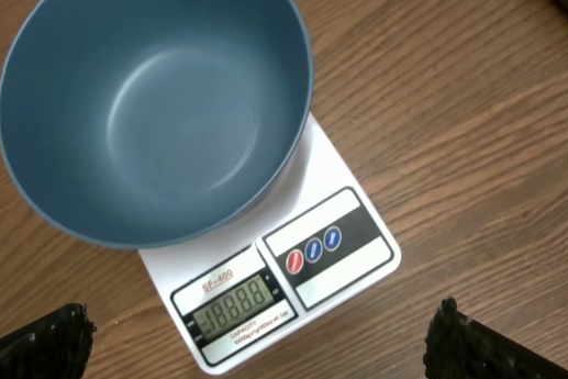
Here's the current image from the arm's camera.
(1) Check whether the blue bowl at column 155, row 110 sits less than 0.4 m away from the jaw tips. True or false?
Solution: True
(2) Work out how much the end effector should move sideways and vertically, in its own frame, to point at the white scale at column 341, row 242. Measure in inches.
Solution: It's 2.0 in right and 2.2 in down.
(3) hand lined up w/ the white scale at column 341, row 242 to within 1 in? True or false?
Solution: False
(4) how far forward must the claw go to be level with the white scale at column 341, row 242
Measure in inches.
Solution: Roughly 4.9 in ahead of the tips.
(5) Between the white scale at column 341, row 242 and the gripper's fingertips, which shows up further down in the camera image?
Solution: In the camera image, the gripper's fingertips appear further down.
